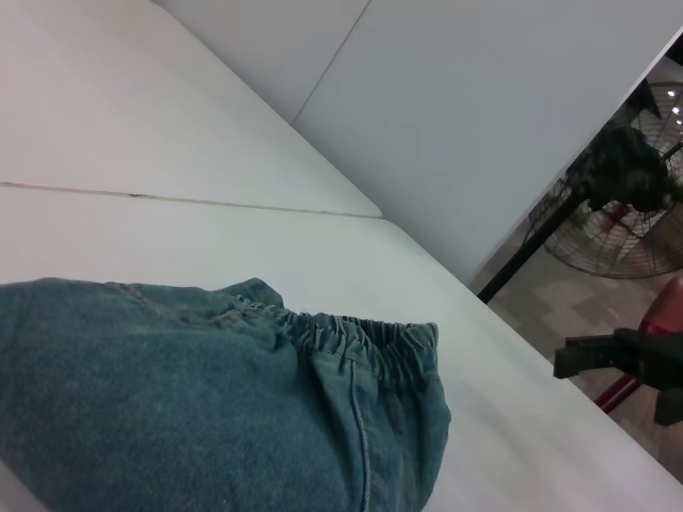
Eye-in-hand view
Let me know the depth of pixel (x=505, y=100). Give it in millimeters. 870
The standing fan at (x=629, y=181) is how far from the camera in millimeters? 1478
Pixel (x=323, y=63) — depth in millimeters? 1000
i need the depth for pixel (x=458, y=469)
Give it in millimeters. 480
